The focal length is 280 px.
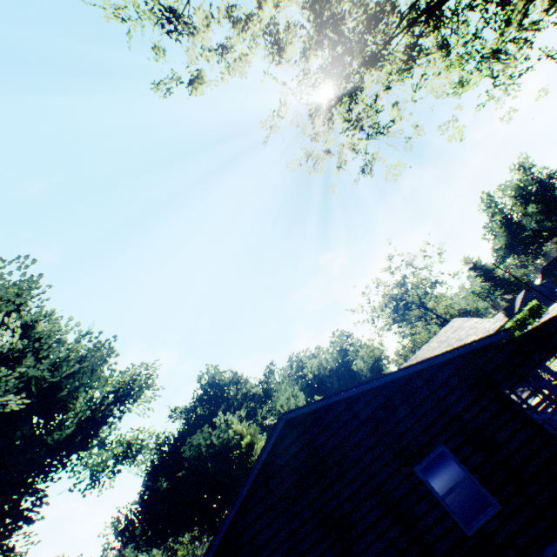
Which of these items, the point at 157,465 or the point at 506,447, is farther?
the point at 157,465

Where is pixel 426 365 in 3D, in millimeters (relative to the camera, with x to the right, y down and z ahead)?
(4109, 2412, 7758)

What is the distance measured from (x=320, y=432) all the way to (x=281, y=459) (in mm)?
1501

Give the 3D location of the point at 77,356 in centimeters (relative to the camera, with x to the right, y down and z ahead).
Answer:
(-1928, 746, 2666)

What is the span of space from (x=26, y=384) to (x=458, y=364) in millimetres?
30807

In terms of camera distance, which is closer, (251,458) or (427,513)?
(427,513)

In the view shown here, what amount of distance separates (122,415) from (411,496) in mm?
31789

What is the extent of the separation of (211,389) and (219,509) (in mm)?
16633

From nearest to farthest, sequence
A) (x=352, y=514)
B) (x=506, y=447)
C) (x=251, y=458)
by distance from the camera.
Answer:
(x=506, y=447), (x=352, y=514), (x=251, y=458)

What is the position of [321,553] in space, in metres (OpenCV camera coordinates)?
(1.15, 7.30, 7.40)

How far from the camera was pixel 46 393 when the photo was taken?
24.1 meters

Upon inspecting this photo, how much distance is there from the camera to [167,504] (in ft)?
115

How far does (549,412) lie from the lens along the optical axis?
341 inches

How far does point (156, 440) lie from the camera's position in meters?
51.3

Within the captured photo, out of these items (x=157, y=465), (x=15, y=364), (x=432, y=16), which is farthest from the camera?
(x=157, y=465)

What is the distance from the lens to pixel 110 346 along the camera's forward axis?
28078mm

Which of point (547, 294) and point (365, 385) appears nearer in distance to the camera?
point (365, 385)

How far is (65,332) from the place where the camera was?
1017 inches

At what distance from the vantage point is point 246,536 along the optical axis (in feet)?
26.8

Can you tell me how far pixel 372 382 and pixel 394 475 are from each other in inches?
93.9

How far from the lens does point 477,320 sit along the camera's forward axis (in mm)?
18391

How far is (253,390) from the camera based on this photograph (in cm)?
5000

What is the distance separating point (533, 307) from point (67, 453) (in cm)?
8014
